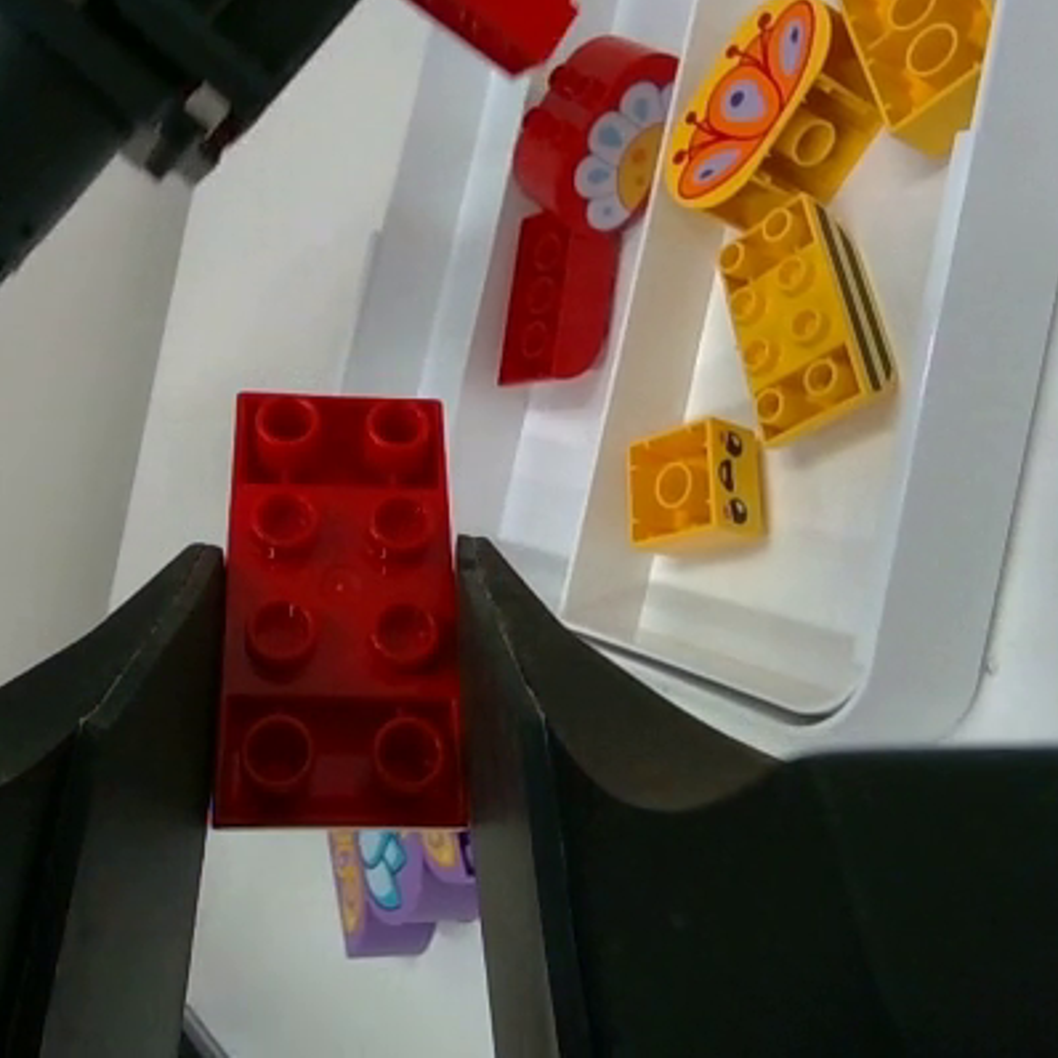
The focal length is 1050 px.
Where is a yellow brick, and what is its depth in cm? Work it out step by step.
Pixel: (697, 474)
Edges: (631, 486), (762, 481)
Size in pixels = √((762 − 631)² + (486 − 481)²) = 131 px
Actual size ≈ 3.6 cm
Distance from the camera = focal length × actual size ÷ size in pixels = 1050 × 3.6 ÷ 131 = 28.9 cm
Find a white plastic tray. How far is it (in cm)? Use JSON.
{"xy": [833, 634], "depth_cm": 26.5}
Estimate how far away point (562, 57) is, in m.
0.387
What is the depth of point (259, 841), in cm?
51.1
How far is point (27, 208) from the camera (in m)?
0.262
